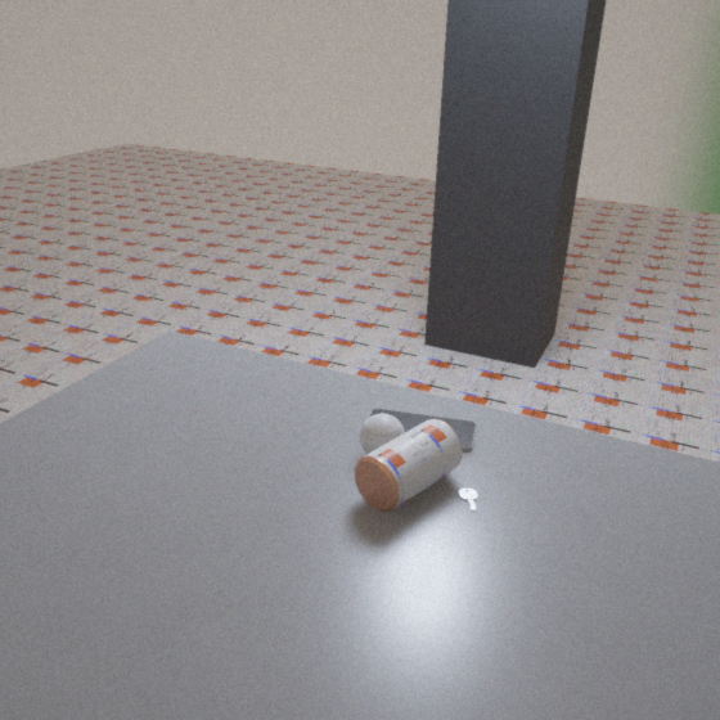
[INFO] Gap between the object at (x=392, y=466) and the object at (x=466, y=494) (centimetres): 2.4
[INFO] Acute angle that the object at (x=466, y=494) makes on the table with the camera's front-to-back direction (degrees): 5
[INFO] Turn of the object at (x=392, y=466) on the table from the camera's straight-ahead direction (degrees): 43
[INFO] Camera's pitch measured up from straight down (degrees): 64
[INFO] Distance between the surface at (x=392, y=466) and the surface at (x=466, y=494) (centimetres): 11.1
